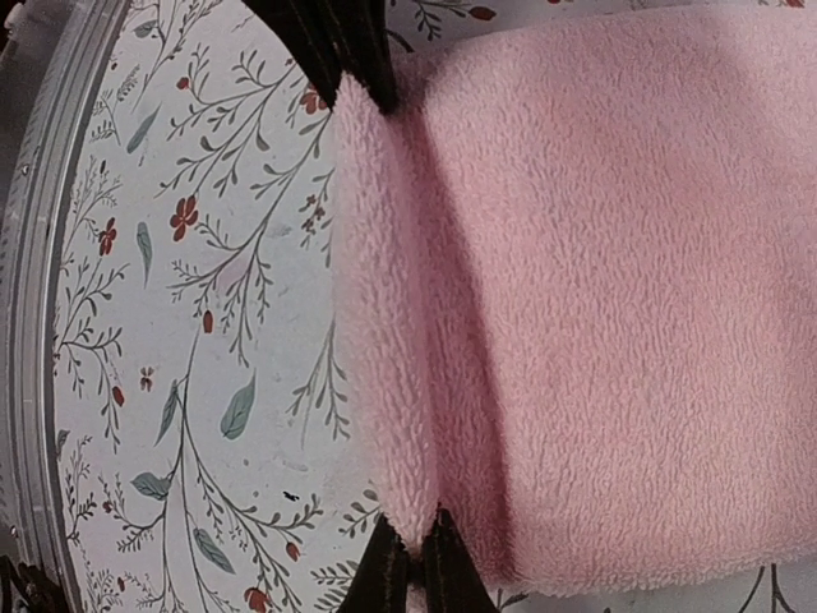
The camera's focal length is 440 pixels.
**Looking down from my wrist, is the pink towel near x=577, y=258 off to my left? Answer yes or no.**
No

**how far away is the pink towel from the camera in this shot
[metres]**
Approximately 0.097 m

**Based on the wrist camera, what up or down move of the end effector aligns it with the pink towel (metres)?**
0.055 m up

